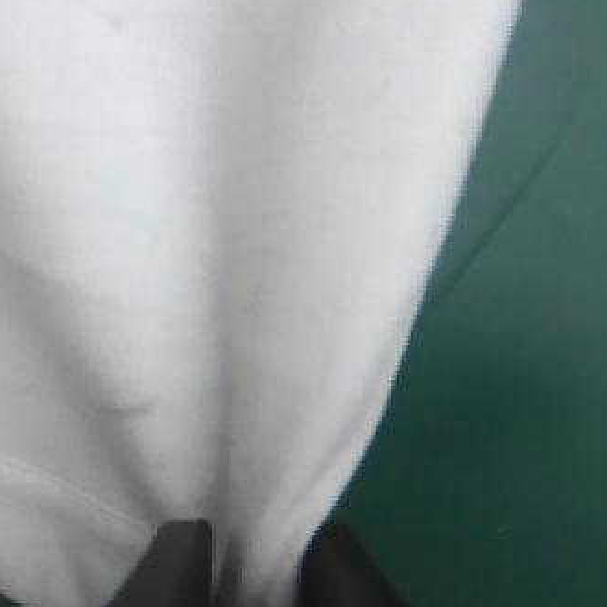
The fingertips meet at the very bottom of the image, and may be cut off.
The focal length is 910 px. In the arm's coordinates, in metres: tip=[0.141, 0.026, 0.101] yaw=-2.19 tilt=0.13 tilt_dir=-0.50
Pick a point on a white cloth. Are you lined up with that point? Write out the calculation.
White cloth: pixel (48, 242)
Where the gripper would land: (255, 587)
Error right in the image ≈ -0.032 m
Error up in the image ≈ 0.043 m
Image right, in the arm's axes = (cos(yaw), sin(yaw)) = (cos(-2.19), sin(-2.19)) = (-0.580, -0.814)
Image up, in the arm's axes = (-sin(yaw), cos(yaw)) = (0.814, -0.580)
Move = error right · image right + error up · image up = -0.032 · (-0.580, -0.814) + 0.043 · (0.814, -0.580) = (0.054, 0.001) m
Target = tip + move = (0.141, 0.026) + (0.054, 0.001) = (0.195, 0.027) m
Distance to move = √(0.054² + 0.001²) = 0.054 m
Lined up (within 0.02 m)? 0.054 ≥ 0.02, so no
